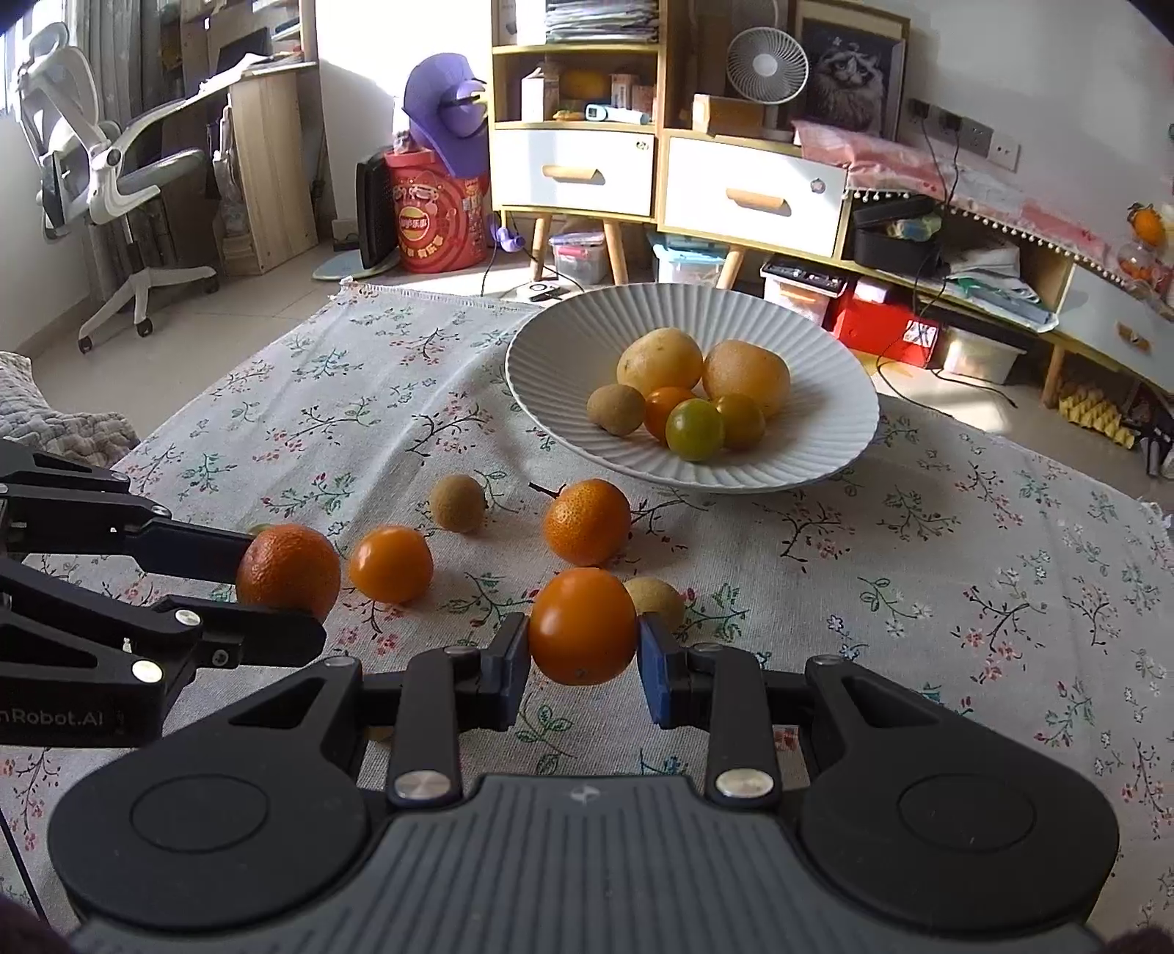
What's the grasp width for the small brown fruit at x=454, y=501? 26 millimetres
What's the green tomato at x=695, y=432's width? 27 millimetres
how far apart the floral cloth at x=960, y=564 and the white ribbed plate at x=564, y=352 255 millimetres
